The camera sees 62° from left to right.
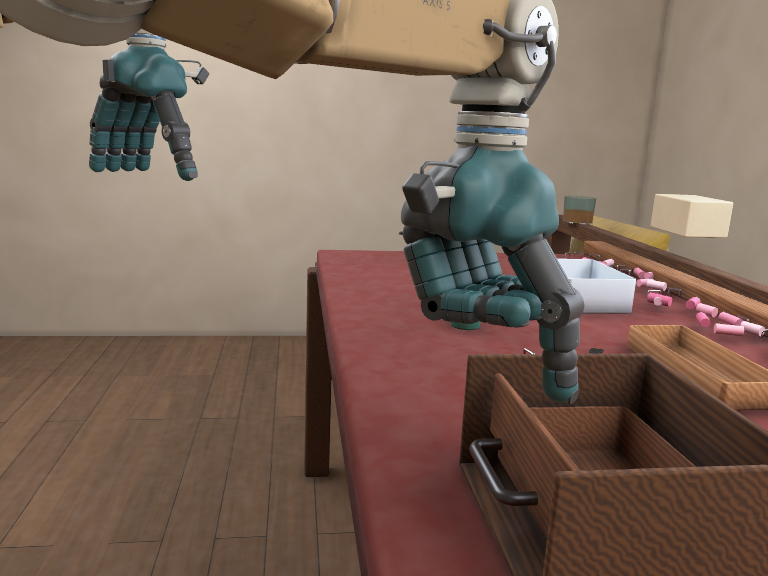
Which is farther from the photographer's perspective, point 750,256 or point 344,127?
point 344,127

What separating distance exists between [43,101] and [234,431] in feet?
6.168

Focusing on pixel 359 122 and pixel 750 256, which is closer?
pixel 750 256

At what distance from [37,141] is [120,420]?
1.516 metres

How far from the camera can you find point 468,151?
521 mm

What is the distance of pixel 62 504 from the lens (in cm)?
190.0

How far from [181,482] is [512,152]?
1.844m

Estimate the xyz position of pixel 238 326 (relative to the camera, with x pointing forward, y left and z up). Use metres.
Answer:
(3.440, 0.777, -0.206)

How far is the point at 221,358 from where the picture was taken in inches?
122.62

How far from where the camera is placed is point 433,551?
1.978ft

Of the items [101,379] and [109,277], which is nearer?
[101,379]

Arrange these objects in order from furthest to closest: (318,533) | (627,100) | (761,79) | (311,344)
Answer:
(627,100) → (761,79) → (311,344) → (318,533)

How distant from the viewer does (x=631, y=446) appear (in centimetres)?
72.0

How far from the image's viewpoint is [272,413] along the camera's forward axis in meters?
2.554

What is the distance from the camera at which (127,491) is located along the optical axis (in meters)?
1.981

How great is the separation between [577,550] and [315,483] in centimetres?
167.6

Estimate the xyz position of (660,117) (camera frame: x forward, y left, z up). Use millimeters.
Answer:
(3382, -1452, 895)

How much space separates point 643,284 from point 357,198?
1.940 m

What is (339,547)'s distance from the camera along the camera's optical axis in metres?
1.764

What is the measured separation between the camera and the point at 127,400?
261.1 cm

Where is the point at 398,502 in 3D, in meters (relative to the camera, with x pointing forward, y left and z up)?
(0.679, -0.015, -0.226)

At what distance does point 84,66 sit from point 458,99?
3038mm

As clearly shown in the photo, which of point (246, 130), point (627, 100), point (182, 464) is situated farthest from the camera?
point (627, 100)
